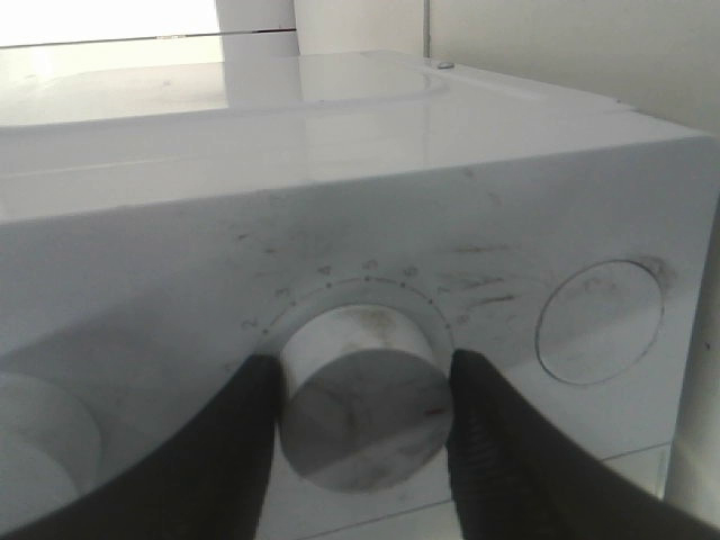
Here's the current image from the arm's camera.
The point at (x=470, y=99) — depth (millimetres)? 191 millimetres.
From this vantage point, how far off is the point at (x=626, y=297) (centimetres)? 14 centimetres.
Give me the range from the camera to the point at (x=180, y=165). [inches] 5 inches.
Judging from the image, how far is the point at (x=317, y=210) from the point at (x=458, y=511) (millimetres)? 64 millimetres.
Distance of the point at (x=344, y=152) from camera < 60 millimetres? Nope.
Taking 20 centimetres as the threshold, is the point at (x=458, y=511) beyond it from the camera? Nope.
